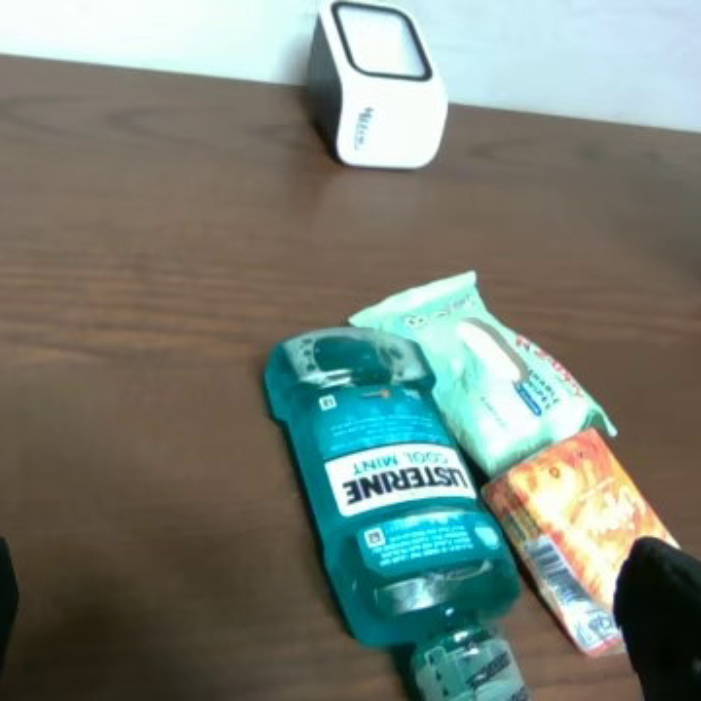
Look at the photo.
nearest to the jaws — the blue mouthwash bottle or the snack packet at pixel (573, 513)?
the blue mouthwash bottle
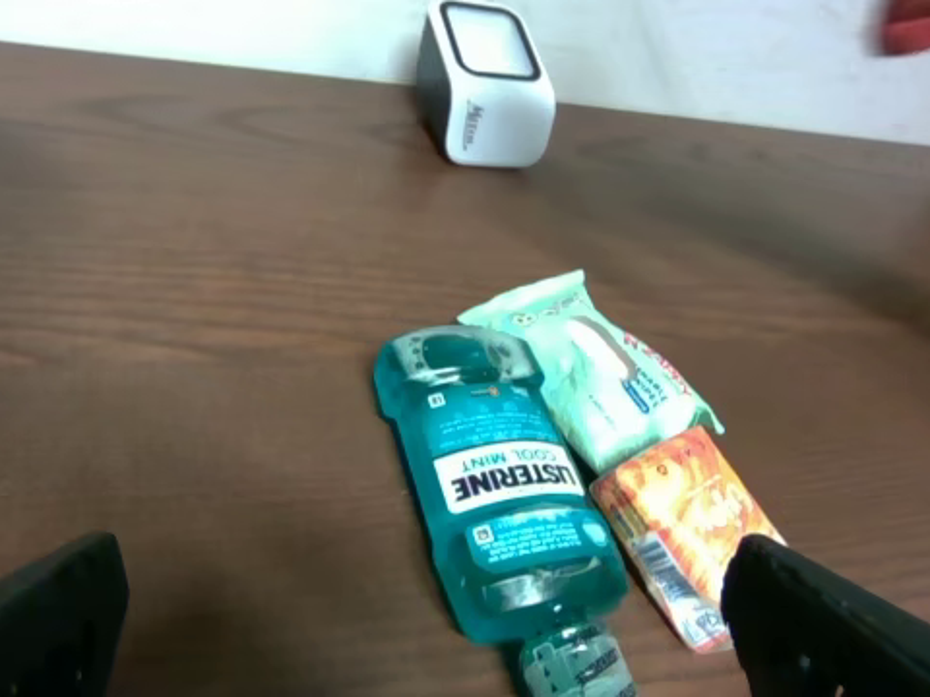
nearest to the jaws — the snack packet at pixel (681, 510) or the blue mouthwash bottle?
the blue mouthwash bottle
